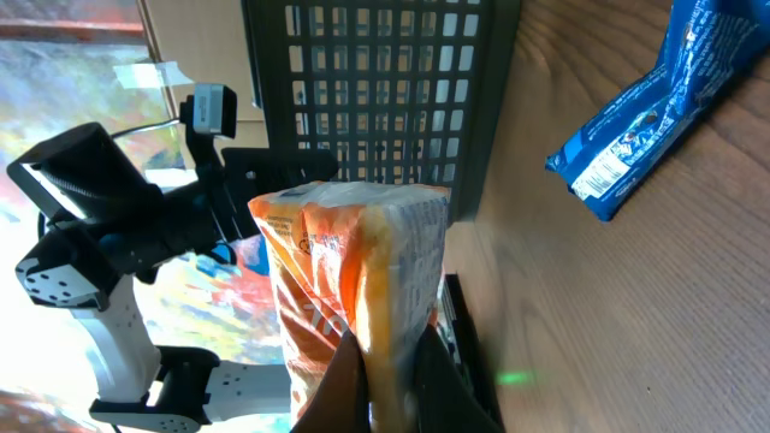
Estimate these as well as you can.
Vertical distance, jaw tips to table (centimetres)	16.1
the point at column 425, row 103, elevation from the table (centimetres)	9.3
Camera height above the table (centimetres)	16.5
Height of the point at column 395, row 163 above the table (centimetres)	12.4
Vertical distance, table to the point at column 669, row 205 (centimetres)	0.0
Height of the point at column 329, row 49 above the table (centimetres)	19.8
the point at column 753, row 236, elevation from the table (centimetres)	0.0
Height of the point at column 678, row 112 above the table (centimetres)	2.4
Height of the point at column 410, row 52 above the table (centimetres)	11.4
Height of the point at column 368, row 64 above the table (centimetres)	15.8
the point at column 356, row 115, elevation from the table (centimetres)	17.2
